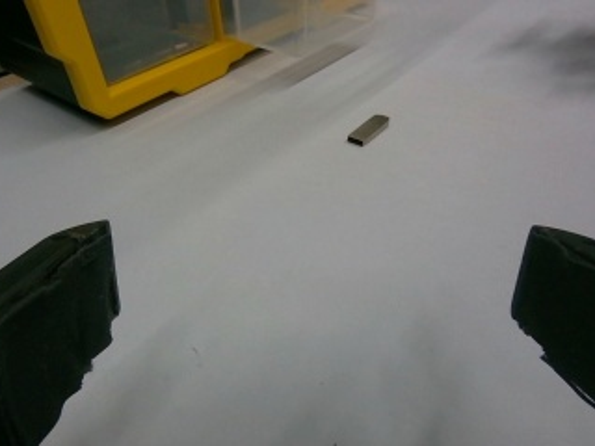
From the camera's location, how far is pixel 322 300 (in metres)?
0.174

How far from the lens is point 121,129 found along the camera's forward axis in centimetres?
28.8

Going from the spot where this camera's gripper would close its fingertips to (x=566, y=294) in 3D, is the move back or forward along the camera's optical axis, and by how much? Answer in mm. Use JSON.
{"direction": "back", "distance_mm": 36}

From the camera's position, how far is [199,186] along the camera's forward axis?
23.5cm

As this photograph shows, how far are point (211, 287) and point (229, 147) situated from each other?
0.117 m

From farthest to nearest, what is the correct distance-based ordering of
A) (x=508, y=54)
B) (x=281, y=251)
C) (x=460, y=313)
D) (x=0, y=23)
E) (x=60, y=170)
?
1. (x=508, y=54)
2. (x=0, y=23)
3. (x=60, y=170)
4. (x=281, y=251)
5. (x=460, y=313)

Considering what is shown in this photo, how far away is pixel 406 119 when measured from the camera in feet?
0.943

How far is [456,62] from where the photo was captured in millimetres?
359

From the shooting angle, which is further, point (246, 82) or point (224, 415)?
point (246, 82)

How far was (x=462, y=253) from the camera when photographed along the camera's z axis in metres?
0.193

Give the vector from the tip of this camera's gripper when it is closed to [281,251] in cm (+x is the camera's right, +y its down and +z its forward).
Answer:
(-1.2, 0.6, 8.2)

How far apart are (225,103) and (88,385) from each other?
0.231 metres

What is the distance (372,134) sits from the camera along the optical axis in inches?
10.56

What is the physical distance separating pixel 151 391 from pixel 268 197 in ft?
0.386

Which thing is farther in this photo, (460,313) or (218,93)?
(218,93)

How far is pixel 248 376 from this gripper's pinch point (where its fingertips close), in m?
0.064

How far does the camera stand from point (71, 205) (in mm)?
225

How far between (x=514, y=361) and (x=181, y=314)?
131 mm

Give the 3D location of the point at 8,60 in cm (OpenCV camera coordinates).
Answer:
(-23.7, -13.3, 31.6)

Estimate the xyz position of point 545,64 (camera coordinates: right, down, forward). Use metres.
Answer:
(0.209, -0.134, 0.350)

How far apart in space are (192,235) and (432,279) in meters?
0.117

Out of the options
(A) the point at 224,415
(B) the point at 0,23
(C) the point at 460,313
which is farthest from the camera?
(B) the point at 0,23

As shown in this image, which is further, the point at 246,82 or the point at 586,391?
the point at 246,82

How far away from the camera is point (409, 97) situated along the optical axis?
313 millimetres

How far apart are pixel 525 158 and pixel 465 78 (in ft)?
0.377

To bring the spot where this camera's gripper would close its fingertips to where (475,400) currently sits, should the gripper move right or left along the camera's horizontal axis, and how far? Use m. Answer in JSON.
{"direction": "right", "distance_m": 0.058}

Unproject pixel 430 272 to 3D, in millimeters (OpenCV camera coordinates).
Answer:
(60, 22, 185)
